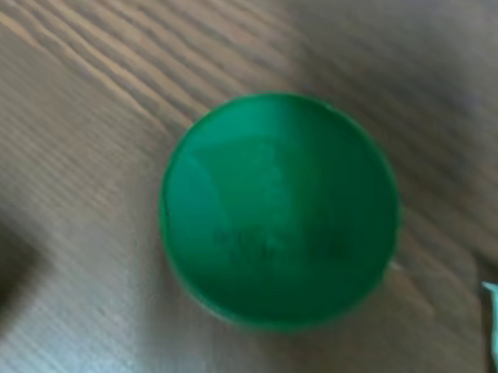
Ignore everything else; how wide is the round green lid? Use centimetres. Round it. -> About 6 cm.
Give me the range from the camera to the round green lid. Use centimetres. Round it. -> About 14 cm.
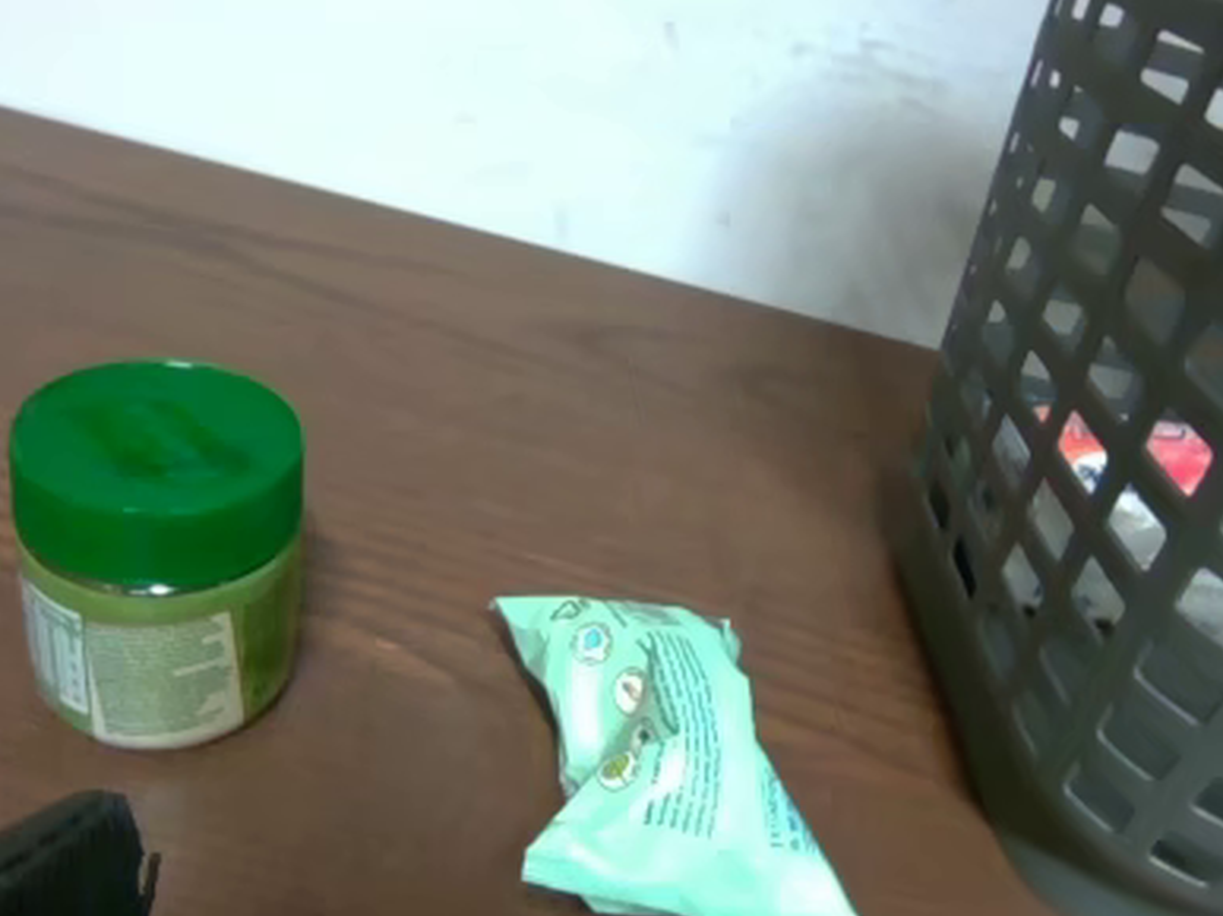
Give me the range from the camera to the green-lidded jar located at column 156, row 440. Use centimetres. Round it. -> About 24 cm.
